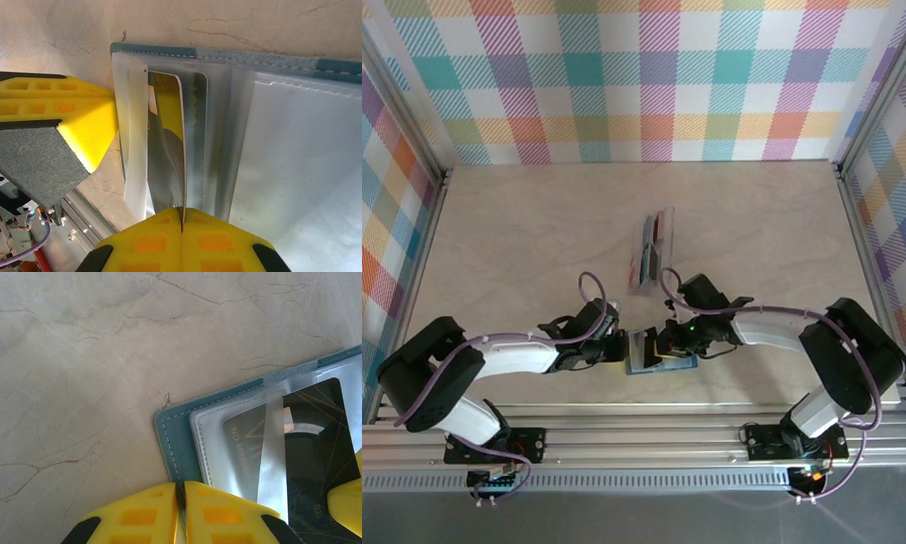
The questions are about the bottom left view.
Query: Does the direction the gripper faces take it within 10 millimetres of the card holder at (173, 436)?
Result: nope
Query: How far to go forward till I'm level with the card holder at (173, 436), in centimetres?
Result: 0.7 centimetres
